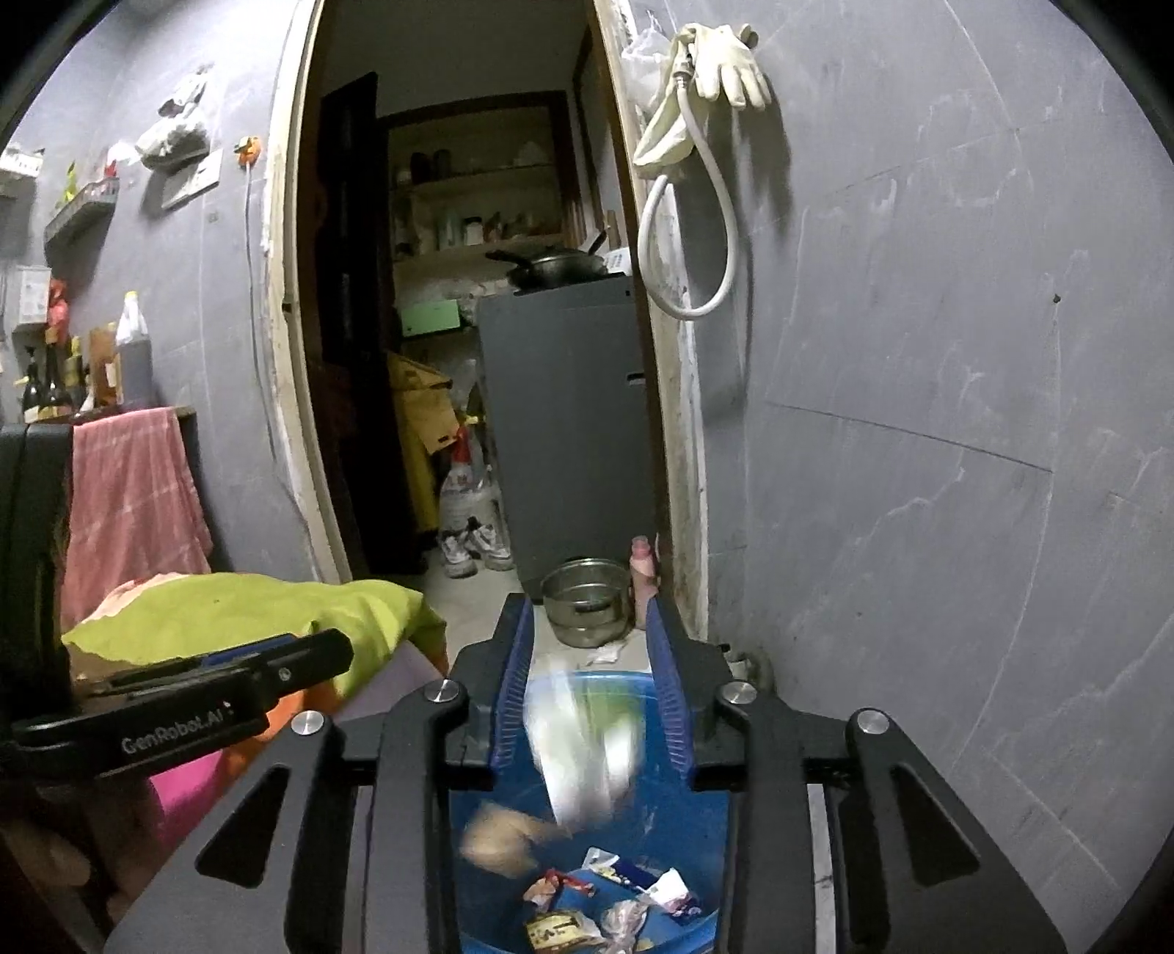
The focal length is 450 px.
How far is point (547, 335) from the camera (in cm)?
107.1
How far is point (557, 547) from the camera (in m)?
1.205
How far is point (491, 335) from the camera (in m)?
1.039
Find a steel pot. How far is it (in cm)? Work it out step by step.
Location: (585, 594)
Edge pixels: (583, 558), (590, 647)
Apparent size = sqrt((590 - 583)^2 + (647 - 558)^2) = 89 px
Physical size ≈ 22.4 cm
Depth = focal length * physical size / apparent size = 450 * 22.4 / 89 = 113.3 cm
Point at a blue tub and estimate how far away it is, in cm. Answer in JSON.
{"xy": [670, 826], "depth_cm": 34.2}
